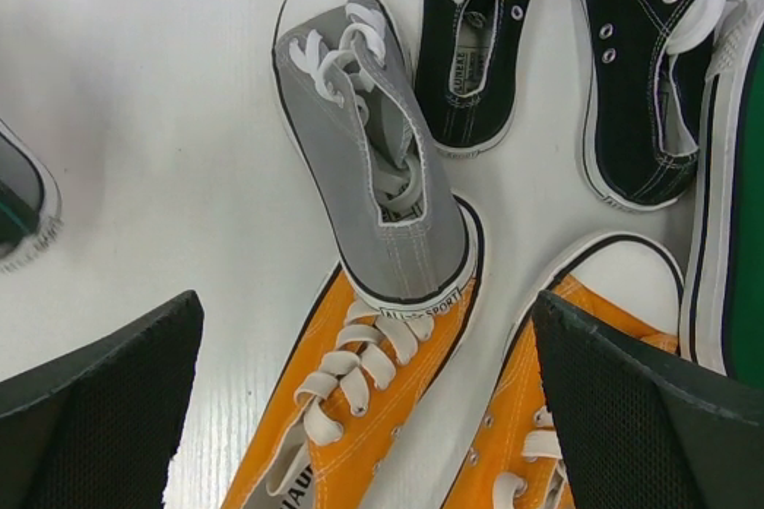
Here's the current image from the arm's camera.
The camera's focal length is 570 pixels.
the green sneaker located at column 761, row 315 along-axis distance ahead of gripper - 5.8 centimetres
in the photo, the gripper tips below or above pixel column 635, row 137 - below
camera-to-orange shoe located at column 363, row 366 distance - 28.1 centimetres
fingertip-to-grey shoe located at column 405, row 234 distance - 8.2 centimetres
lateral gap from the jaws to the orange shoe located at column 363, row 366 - 0.2 centimetres left
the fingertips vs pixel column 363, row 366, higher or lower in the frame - higher
